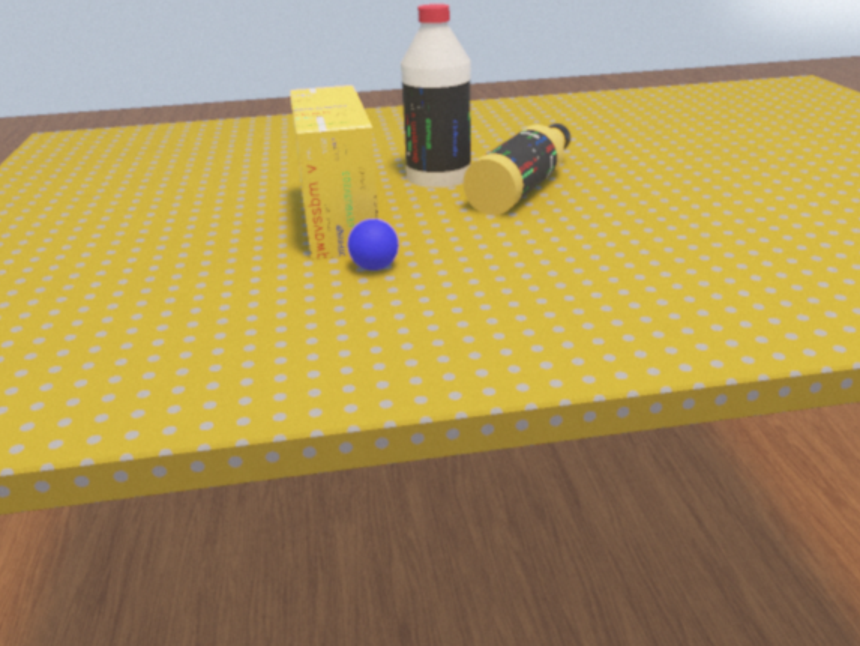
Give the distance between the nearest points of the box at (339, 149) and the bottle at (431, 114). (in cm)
approximately 5.6 cm

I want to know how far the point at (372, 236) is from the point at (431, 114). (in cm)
approximately 20.4 cm

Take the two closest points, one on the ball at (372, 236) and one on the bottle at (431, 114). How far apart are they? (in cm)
approximately 16.6 cm

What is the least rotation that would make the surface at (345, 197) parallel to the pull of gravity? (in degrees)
approximately 0 degrees

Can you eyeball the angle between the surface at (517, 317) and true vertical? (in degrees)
approximately 90 degrees

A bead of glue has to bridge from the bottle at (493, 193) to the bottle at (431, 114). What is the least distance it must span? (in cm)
approximately 3.3 cm

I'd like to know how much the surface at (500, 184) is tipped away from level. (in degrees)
approximately 90 degrees

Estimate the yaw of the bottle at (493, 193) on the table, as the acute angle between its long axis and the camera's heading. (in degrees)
approximately 31 degrees

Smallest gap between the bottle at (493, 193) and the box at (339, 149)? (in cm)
approximately 8.6 cm

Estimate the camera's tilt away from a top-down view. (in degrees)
approximately 60 degrees

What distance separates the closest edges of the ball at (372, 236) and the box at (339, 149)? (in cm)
approximately 0.8 cm

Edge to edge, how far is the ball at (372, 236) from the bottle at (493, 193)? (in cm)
approximately 11.7 cm

